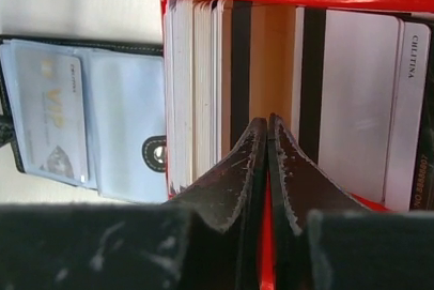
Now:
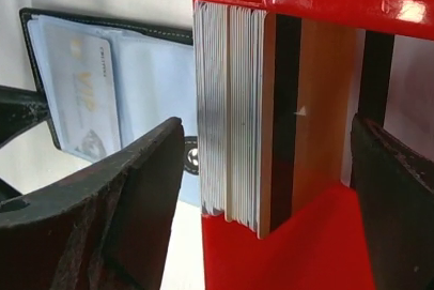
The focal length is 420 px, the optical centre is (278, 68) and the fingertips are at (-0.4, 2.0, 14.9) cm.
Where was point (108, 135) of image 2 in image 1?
[75, 149]
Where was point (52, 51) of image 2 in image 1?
[23, 73]
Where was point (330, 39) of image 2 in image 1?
[275, 39]
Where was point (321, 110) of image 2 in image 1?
[269, 103]
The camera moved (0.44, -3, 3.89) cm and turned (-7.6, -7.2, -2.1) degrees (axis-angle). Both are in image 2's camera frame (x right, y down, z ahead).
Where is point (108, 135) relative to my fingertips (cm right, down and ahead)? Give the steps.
Match in image 1: (75, 149)
Lens distortion: small
With the camera's turn undone = (75, 149) rotated by (7.6, 7.2, 2.1) degrees = (138, 84)
Disparity in y = 84 - 135 = -51 px
Pixels from centre = 84 - 68 = 16 px
Depth = (focal length · move down - pixels from centre · move ahead) / disparity = (420 · (-3) - 16 · 3.89) / (-51) = (-1260 - 62.24) / (-51) = -1322.24 / (-51) = 25.9 cm
Right of the camera = (x - centre x) · depth / focal length = (108 - 278) · 25.9 / 420 = -10.5 cm
Down from the camera = (y - centre y) · depth / focal length = (135 - 68) · 25.9 / 420 = 4.1 cm
Offset = (right, down, depth) - fingertips = (-10.5, 4.1, 25.9) - (-0.4, 2.0, 14.9) = (-10.1, 2.1, 11.0) cm
If I closed now, would that point be between the fingertips? no
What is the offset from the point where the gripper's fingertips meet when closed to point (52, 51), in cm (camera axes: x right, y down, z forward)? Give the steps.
Match in image 1: (23, 73)
Lens distortion: small
With the camera's turn undone = (23, 73) rotated by (7.6, 7.2, 2.1) degrees = (90, 11)
Disparity in y = 11 - 51 = -40 px
Pixels from centre = 11 - 68 = -57 px
Depth = (focal length · move down - pixels from centre · move ahead) / disparity = (420 · (-3) - (-57) · 3.89) / (-40) = (-1260 - (-221.73)) / (-40) = -1038.27 / (-40) = 26.0 cm
Right of the camera = (x - centre x) · depth / focal length = (52 - 278) · 26.0 / 420 = -14.0 cm
Down from the camera = (y - centre y) · depth / focal length = (51 - 68) · 26.0 / 420 = -1.1 cm
Offset = (right, down, depth) - fingertips = (-14.0, -1.1, 26.0) - (-0.4, 2.0, 14.9) = (-13.6, -3.1, 11.1) cm
If I closed now, would that point be between the fingertips? no
